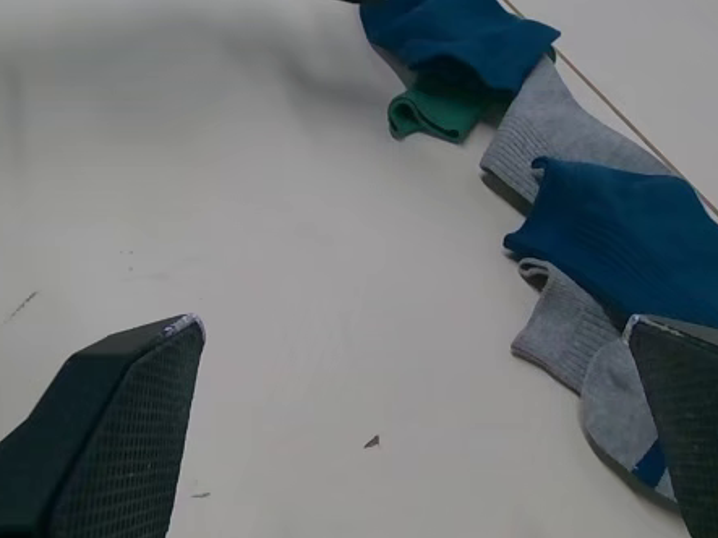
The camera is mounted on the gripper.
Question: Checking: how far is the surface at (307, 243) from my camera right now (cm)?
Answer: 29.4 centimetres

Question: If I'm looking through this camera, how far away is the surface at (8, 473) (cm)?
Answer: 6.1 centimetres

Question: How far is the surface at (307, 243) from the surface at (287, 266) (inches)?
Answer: 0.7 inches

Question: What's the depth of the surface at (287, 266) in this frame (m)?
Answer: 0.283 metres

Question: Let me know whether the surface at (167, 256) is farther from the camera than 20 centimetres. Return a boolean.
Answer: true

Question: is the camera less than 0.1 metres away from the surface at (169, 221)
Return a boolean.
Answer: false

